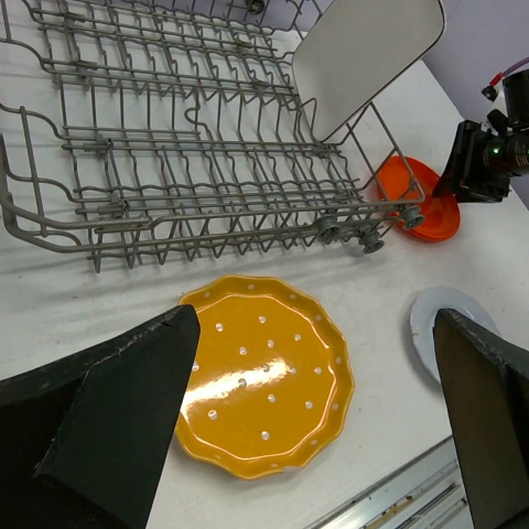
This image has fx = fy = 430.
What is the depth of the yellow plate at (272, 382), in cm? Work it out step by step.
True size ≈ 19.2 cm
Opposite edges: (261, 476), (270, 278)
Size in the image = √((270 - 261)² + (476 - 278)²) = 198 px
Depth = focal length × true size / size in the image = 430 × 19.2 / 198 = 41.7 cm
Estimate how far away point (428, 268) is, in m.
0.614
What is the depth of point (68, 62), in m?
0.501
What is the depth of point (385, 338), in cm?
52.0
